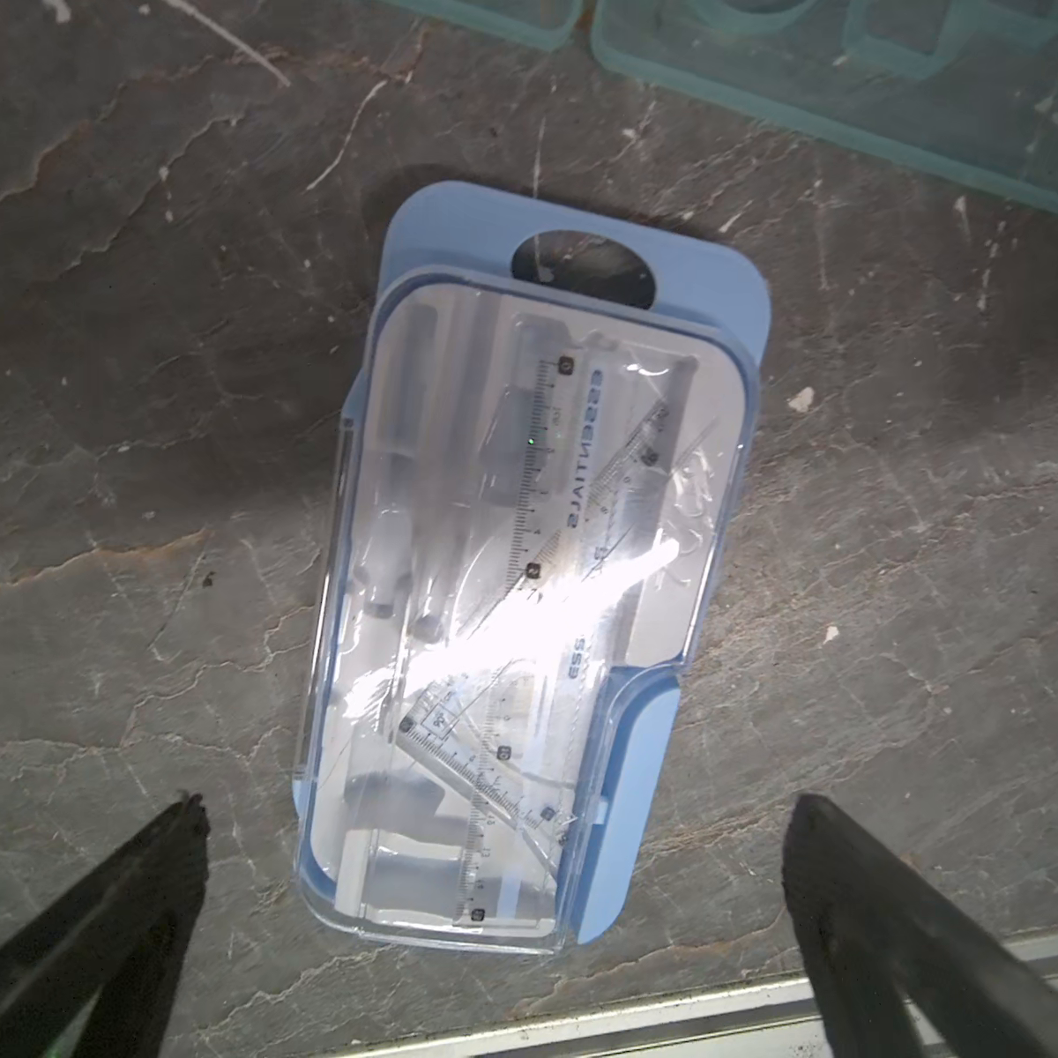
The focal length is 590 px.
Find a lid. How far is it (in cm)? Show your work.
Position in the image: (547, 420)
Opposite edges: (425, 942), (577, 296)
Size in pixels = √((577 - 425)² + (942 - 296)²) = 664 px
Actual size ≈ 18.0 cm
Distance from the camera = focal length · actual size / size in pixels = 590 · 18.0 / 664 = 16.0 cm
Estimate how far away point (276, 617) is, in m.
0.181
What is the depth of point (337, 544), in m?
0.160
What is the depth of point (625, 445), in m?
0.155
